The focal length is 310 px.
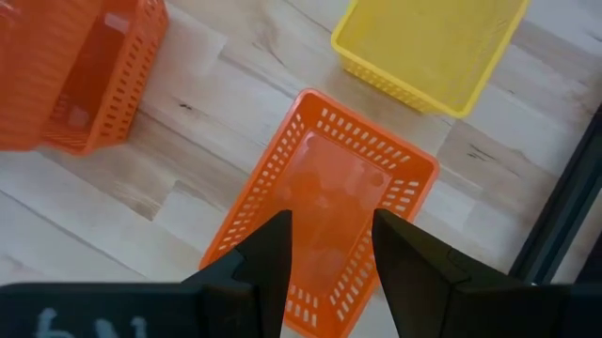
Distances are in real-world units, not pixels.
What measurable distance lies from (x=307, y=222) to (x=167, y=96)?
0.170 metres

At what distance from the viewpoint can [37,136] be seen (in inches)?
8.53

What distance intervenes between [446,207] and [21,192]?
1.246ft

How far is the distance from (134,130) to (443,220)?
0.289 meters

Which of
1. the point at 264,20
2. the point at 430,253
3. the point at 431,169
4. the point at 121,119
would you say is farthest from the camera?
the point at 264,20

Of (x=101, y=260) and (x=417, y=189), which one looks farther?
(x=101, y=260)

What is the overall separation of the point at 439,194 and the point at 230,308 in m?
0.266

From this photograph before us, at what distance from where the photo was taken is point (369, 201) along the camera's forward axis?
0.894ft

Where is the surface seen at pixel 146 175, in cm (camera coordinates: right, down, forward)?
(-14.0, 0.4, 27.0)

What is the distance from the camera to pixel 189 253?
10.56 inches

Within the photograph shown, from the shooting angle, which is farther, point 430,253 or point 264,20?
point 264,20

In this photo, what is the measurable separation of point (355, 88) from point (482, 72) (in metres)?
0.101

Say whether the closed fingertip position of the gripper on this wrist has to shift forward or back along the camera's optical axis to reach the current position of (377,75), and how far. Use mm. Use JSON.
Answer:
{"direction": "forward", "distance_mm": 119}

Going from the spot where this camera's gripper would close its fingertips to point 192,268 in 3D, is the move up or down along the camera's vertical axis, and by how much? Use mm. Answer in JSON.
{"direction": "down", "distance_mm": 68}

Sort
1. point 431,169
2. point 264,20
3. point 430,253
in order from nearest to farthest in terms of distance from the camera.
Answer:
1. point 430,253
2. point 431,169
3. point 264,20

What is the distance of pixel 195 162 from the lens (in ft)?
0.891

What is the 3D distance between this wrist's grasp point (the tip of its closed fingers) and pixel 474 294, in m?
0.061

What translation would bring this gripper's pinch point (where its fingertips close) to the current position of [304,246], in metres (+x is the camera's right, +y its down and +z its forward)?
(-0.010, 0.049, 0.161)

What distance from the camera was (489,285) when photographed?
0.186ft

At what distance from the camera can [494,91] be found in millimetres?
280

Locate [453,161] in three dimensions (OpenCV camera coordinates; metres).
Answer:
(0.137, -0.008, 0.277)

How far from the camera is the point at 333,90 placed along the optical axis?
27.7cm

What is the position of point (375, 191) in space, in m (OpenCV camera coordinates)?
(0.065, 0.018, 0.273)

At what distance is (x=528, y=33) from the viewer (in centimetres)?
28.2

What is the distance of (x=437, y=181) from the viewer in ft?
0.905

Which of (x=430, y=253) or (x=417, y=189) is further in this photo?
(x=417, y=189)

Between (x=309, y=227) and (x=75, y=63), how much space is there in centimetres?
25.8
